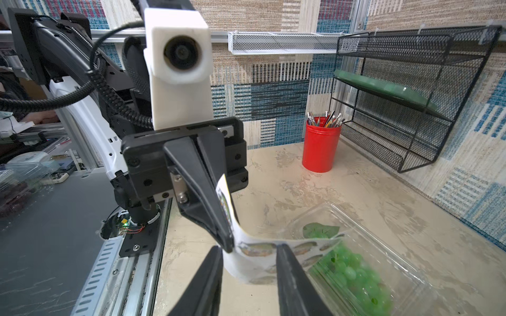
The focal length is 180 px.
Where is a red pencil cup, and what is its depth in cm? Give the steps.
Pixel: (322, 137)
Edges: (304, 142), (336, 146)
Apparent span = √((336 - 304)² + (146 - 142)²) = 32 px
Actual span ≈ 10.2 cm
Depth = focal length · actual span / apparent span = 180 · 10.2 / 32 = 57.4 cm
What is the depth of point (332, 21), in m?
0.662
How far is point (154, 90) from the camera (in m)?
0.134
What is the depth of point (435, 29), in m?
0.444
